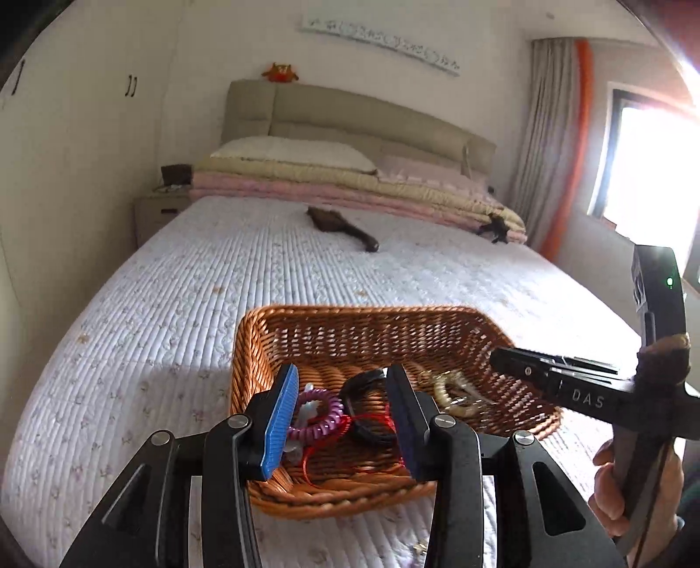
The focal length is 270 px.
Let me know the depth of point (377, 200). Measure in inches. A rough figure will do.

42 in

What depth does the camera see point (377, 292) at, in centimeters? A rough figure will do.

46 cm

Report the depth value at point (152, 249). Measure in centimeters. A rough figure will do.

44 cm

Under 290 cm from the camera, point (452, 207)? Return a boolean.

True

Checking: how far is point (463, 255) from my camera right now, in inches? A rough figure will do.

31 in

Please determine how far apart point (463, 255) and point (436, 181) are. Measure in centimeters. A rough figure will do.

56 cm

